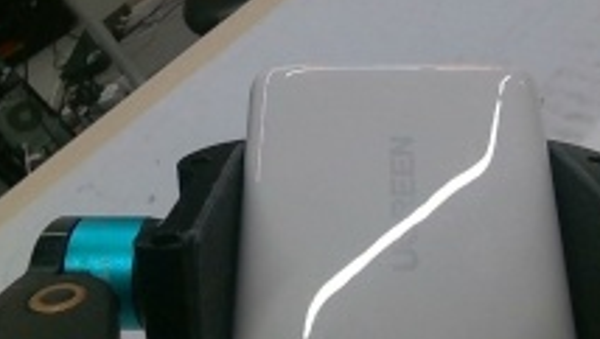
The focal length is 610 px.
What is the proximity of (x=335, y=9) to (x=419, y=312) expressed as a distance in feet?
1.20

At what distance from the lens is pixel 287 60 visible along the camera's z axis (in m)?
0.41

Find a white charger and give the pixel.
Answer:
[396,236]

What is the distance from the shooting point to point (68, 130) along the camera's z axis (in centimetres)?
168.1

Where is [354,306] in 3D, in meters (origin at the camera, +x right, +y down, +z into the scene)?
(0.007, 0.019, 0.081)

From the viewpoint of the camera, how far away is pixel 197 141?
0.38m

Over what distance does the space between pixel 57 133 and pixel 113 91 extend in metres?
0.37

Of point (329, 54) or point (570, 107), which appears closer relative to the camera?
point (570, 107)

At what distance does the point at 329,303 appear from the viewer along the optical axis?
82mm

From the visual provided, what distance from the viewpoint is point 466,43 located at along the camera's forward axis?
1.095 ft

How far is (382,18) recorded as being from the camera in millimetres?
389

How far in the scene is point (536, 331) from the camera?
80 millimetres

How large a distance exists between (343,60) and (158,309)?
0.32m

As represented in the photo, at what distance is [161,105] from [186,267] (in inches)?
14.89

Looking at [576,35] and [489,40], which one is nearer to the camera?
[576,35]

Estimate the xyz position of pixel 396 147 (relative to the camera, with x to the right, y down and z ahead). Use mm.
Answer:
(15, -3, 91)

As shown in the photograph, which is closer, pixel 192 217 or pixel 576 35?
pixel 192 217

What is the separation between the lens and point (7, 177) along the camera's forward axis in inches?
58.61
